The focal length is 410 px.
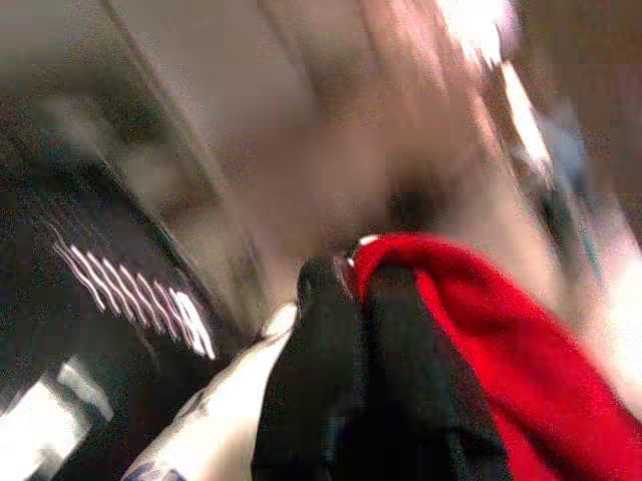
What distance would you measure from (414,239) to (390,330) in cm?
3.0

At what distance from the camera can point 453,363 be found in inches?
2.45

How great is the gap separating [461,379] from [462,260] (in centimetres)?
3.5

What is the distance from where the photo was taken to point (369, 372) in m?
0.06

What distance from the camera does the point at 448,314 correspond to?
92 millimetres

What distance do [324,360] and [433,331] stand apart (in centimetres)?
1.9

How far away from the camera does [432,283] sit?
9.3cm

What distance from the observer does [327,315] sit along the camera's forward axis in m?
0.07

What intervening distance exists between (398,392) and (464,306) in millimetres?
40

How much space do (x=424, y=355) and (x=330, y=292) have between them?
0.066 ft

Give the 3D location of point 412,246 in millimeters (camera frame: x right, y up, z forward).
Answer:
(19, -1, 89)

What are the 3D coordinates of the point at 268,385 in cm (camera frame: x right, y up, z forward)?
(-0.9, -2.2, 6.3)

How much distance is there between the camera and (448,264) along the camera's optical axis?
0.09 metres

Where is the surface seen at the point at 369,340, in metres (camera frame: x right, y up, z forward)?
(0.007, -0.016, 0.068)

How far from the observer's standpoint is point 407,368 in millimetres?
59

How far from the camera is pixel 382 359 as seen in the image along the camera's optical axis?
0.204ft

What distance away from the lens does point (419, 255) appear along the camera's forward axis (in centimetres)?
9.0
